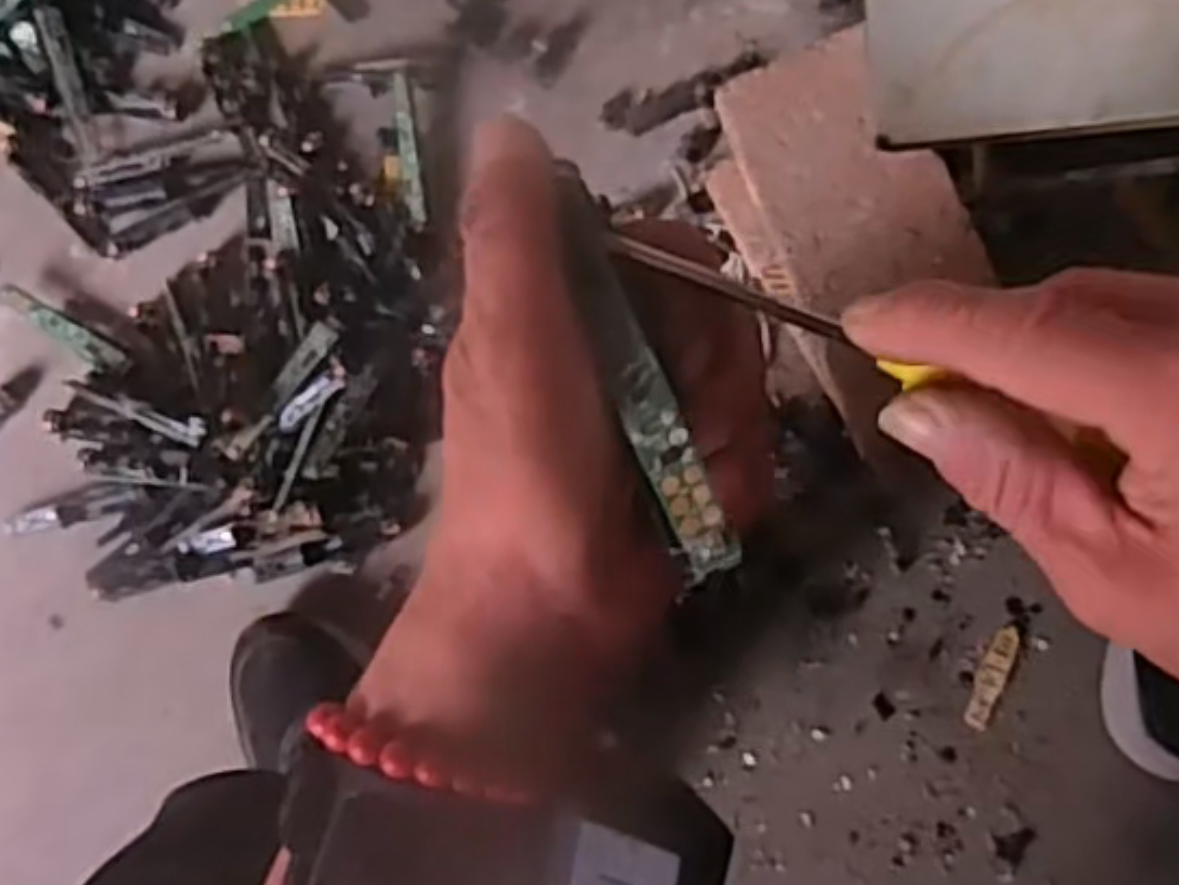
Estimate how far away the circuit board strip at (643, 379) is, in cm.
26.9
